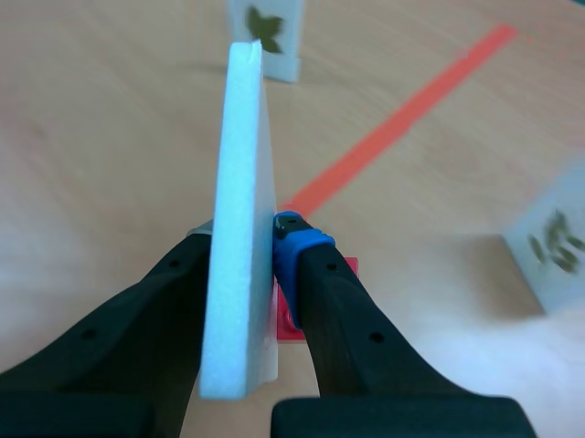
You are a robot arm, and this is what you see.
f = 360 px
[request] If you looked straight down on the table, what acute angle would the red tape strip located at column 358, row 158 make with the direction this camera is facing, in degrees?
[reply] 48 deg
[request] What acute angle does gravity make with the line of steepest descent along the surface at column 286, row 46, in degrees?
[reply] 4 deg
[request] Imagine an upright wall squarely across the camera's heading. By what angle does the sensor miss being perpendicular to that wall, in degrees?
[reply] 29 deg
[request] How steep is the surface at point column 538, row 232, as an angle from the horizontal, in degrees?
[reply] 87 deg
